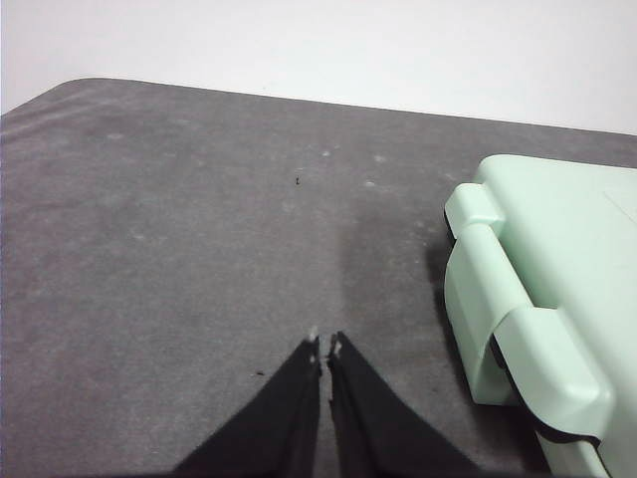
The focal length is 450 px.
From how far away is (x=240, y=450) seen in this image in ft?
0.23

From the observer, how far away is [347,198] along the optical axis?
0.44m

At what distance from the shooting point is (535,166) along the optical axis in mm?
321

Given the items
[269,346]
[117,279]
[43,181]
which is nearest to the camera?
[269,346]

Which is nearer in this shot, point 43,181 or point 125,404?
point 125,404

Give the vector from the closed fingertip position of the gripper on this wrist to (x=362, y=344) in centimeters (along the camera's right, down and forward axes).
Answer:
(2.2, 3.6, 15.8)

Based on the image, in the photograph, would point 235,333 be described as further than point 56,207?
No

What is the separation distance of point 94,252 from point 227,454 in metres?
0.30

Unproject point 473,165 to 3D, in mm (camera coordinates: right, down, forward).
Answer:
(175, -88, 539)

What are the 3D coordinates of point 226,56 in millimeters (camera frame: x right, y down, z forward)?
(-143, -264, 654)

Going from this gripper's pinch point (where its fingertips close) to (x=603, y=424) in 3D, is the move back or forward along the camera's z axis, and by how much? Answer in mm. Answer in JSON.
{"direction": "forward", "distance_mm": 46}

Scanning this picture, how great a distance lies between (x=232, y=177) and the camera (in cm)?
45.1

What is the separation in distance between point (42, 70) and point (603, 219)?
0.74m

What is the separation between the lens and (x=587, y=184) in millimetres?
303

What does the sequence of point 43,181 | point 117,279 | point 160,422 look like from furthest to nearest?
1. point 43,181
2. point 117,279
3. point 160,422

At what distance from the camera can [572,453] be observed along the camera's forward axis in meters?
0.18

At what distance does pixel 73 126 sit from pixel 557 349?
532mm

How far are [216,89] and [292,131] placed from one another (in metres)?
0.19

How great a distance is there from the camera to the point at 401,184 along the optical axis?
47.7 cm

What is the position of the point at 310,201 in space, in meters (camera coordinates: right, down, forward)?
(-0.015, -0.036, 0.426)

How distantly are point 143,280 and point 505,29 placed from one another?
58.8 cm

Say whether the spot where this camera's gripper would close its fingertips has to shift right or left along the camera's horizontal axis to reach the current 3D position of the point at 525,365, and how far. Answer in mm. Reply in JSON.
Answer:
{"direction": "right", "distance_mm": 81}

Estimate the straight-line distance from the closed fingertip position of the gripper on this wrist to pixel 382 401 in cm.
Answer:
4.0

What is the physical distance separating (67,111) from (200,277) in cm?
37.6

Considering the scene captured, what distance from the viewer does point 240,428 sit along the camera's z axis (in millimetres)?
77

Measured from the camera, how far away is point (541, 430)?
181mm

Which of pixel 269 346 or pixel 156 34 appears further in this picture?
pixel 156 34
